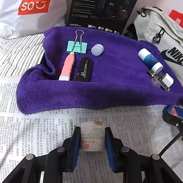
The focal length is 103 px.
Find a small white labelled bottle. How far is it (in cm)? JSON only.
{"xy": [92, 135], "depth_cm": 10.0}
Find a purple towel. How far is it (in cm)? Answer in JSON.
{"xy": [110, 87], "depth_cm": 12.8}
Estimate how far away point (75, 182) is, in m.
0.091
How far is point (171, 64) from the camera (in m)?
0.293
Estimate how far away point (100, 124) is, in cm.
10.6
